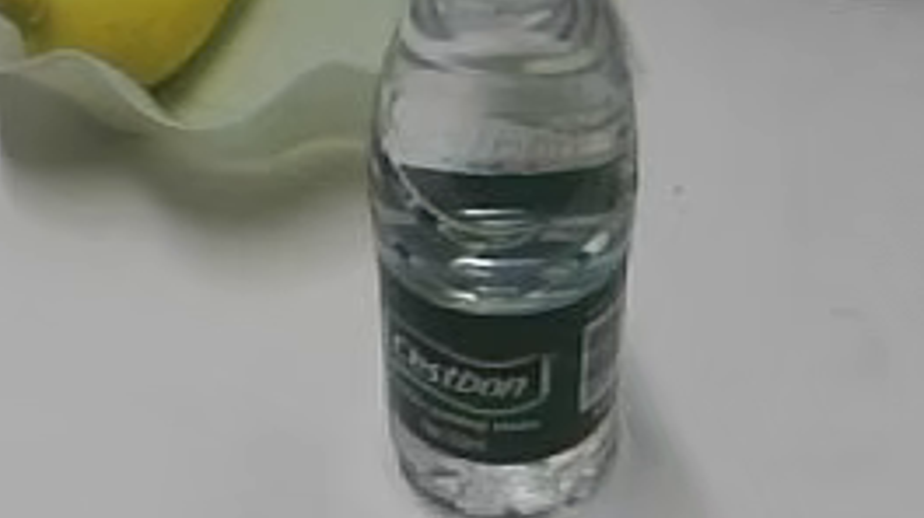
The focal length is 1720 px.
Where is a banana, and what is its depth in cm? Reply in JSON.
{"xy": [148, 15], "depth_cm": 51.0}
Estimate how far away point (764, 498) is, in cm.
43.2
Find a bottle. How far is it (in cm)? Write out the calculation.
Location: (505, 103)
Endpoints: (369, 164), (635, 164)
Size in pixels = 635 − 369 = 266 px
Real size ≈ 5.6 cm
Depth = focal length × real size / size in pixels = 1720 × 5.6 / 266 = 36.2 cm
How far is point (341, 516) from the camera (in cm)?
43.4
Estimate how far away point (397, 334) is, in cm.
39.6
